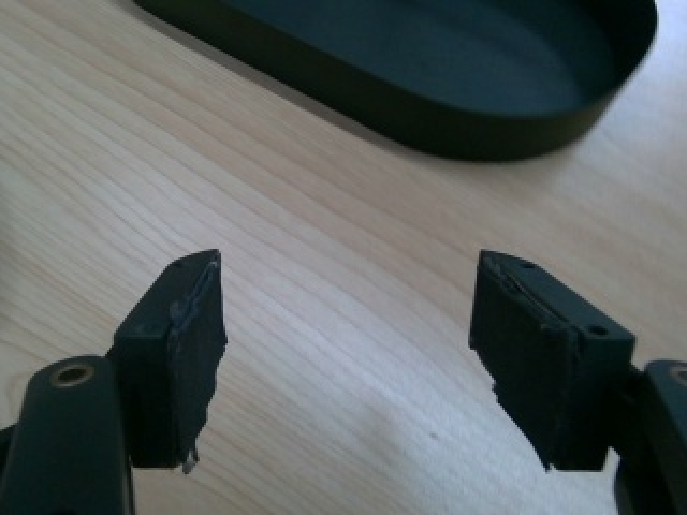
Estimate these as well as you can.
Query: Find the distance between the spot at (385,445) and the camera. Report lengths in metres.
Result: 0.154 m.
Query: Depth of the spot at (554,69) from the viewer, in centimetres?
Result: About 24.0 cm.
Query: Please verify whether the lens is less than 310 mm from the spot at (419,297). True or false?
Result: true
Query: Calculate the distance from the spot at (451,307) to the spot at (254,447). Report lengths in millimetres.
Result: About 86 mm.
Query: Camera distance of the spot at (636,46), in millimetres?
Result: It's roughly 235 mm from the lens.
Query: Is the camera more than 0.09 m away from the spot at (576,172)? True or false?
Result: true
